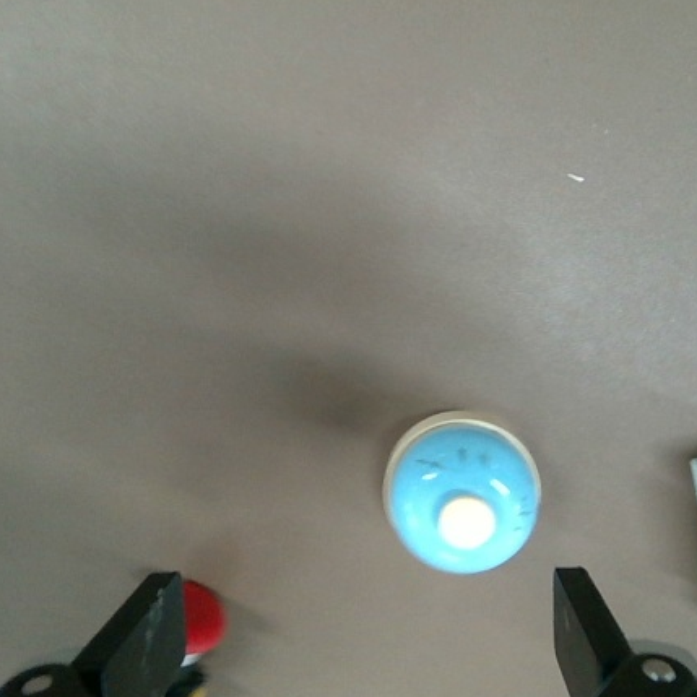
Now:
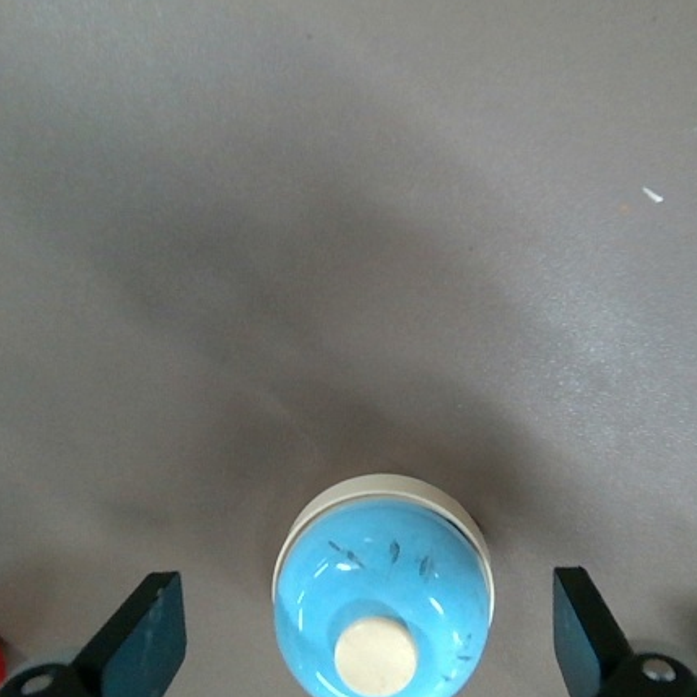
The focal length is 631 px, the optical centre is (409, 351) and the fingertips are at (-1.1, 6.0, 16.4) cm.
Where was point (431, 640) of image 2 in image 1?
[500, 505]
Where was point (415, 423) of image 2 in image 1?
[453, 371]
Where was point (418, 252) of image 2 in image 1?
[425, 256]
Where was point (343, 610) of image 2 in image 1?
[438, 500]
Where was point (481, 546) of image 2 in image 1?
[520, 442]
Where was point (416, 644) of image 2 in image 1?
[491, 508]
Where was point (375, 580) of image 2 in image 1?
[455, 474]
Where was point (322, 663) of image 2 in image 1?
[433, 537]
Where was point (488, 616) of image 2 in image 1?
[535, 485]
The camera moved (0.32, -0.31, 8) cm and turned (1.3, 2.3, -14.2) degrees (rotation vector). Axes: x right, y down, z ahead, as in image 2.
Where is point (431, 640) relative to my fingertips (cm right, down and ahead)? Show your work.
In image 1: (500, 505)
Lens distortion: small
With the camera's turn undone = (500, 505) rotated by (-1.3, -2.3, 14.2) degrees = (433, 534)
Shift in y = 534 - 640 = -106 px
Pixels from centre = 534 - 351 = 183 px
Depth = (focal length × move down - pixels from centre × move ahead) / shift = (631 × (-0.31) - 183 × 8) / (-106) = (-195.61 - 1464) / (-106) = -1659.61 / (-106) = 15.7 cm
Right of the camera = (x - centre x) × depth / focal length = (431 - 409) × 15.7 / 631 = 0.5 cm
Down from the camera = (y - centre y) × depth / focal length = (640 - 351) × 15.7 / 631 = 7.2 cm
From the fingertips = (right, down, depth) - fingertips = (0.5, 7.2, 15.7) - (-1.1, 6.0, 16.4) = (1.6, 1.2, -0.7) cm
Would the fingertips close on that exact spot? maybe
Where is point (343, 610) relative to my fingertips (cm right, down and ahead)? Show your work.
In image 1: (438, 500)
Lens distortion: small
With the camera's turn undone = (438, 500) rotated by (-1.3, -2.3, 14.2) degrees = (374, 515)
Shift in y = 515 - 610 = -95 px
Pixels from centre = 515 - 351 = 164 px
Depth = (focal length × move down - pixels from centre × move ahead) / shift = (631 × (-0.31) - 164 × 8) / (-95) = (-195.61 - 1312) / (-95) = -1507.61 / (-95) = 15.9 cm
Right of the camera = (x - centre x) × depth / focal length = (343 - 409) × 15.9 / 631 = -1.7 cm
Down from the camera = (y - centre y) × depth / focal length = (610 - 351) × 15.9 / 631 = 6.5 cm
From the fingertips = (right, down, depth) - fingertips = (-1.7, 6.5, 15.9) - (-1.1, 6.0, 16.4) = (-0.6, 0.5, -0.5) cm
Would the fingertips close on that exact spot? yes
